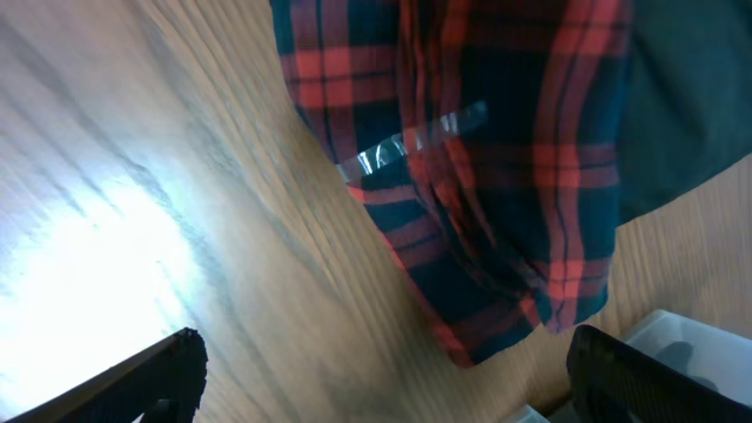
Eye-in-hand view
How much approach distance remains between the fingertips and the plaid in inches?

5.1 inches

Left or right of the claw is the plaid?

Right

